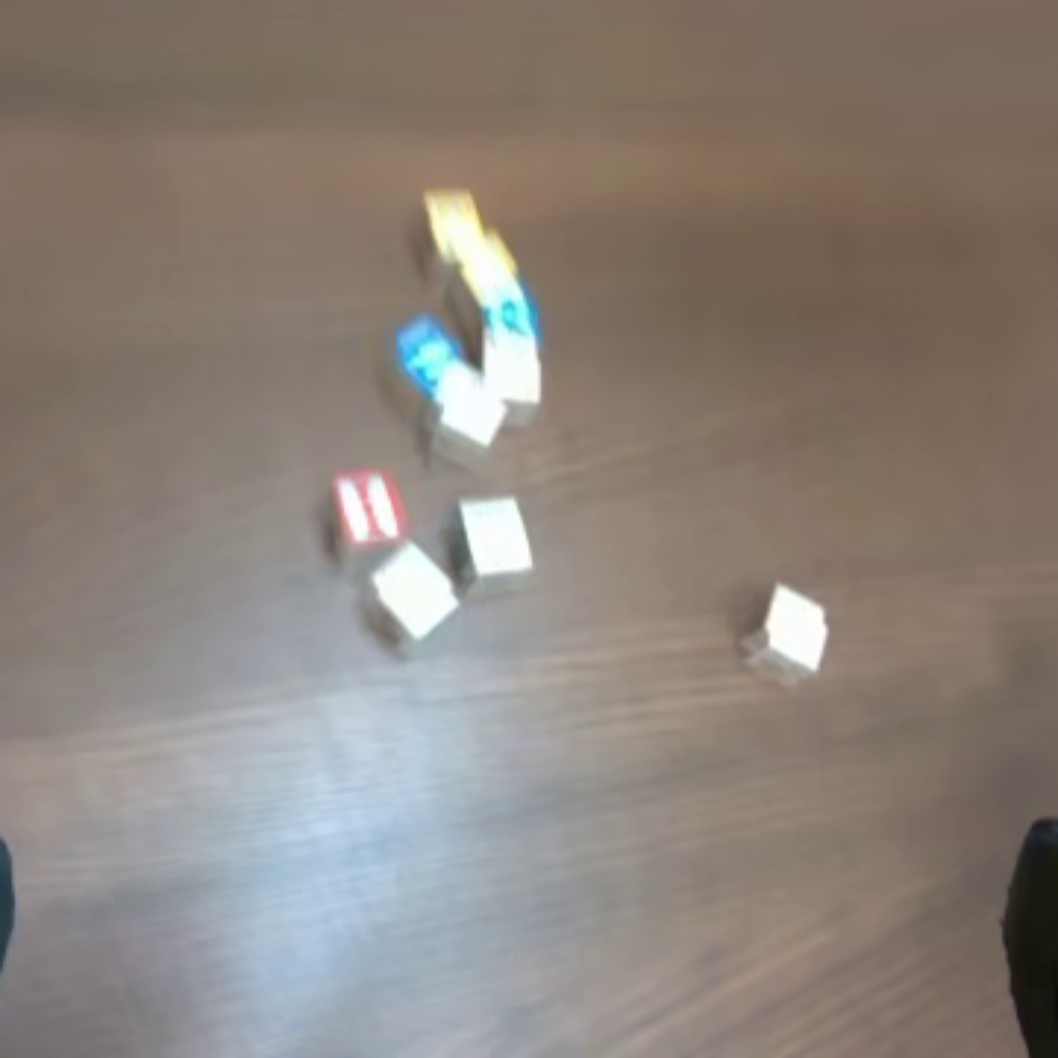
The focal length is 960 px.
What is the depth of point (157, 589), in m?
0.455
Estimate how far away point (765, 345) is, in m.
0.624
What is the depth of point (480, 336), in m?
0.542
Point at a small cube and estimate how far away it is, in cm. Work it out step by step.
Position in the image: (789, 642)
Edges: (771, 673), (810, 604)
Size in pixels = √((810 − 771)² + (673 − 604)²) = 79 px
True size ≈ 4.3 cm
Depth = focal length × true size / size in pixels = 960 × 4.3 / 79 = 52.3 cm
